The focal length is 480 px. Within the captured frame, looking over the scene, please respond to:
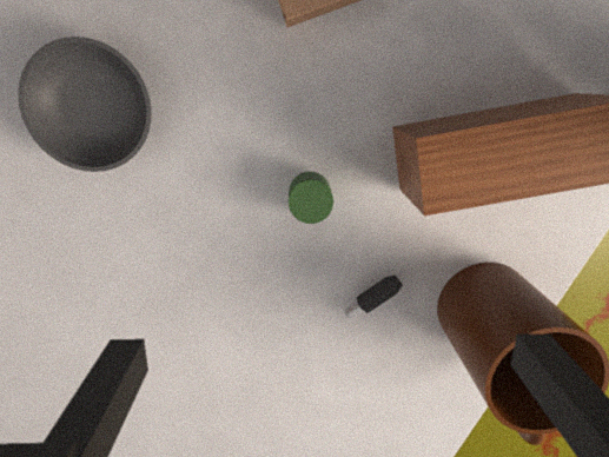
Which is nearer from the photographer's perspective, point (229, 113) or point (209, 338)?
point (229, 113)

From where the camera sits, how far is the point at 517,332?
0.27m

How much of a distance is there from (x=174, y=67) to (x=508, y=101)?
22.4 cm

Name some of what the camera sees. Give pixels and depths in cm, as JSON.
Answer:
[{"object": "plug", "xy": [375, 296], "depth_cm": 34.9}, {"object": "cylinder", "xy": [310, 198], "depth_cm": 31.0}, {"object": "bowl", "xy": [85, 104], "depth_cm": 31.6}, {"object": "mug", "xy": [489, 331], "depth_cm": 28.6}, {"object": "block", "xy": [520, 151], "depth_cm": 26.4}]

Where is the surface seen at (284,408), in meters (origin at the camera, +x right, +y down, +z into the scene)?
(-0.017, 0.150, 0.394)

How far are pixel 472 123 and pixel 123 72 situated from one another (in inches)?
8.58

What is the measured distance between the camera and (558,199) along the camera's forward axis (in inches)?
13.57

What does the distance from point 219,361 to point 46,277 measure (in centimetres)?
14.4

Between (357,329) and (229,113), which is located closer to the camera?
(229,113)

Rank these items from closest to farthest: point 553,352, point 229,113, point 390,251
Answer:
1. point 553,352
2. point 229,113
3. point 390,251

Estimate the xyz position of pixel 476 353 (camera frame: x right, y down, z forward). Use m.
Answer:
(0.105, 0.077, 0.289)

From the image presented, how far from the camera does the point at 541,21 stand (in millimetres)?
309

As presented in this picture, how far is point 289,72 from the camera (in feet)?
1.04

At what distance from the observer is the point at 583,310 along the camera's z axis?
113.9 centimetres

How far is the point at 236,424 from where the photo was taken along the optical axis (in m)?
0.40

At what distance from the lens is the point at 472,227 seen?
0.35 meters

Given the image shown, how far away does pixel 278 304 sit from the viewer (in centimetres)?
36.6

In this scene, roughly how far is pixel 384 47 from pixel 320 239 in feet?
0.45
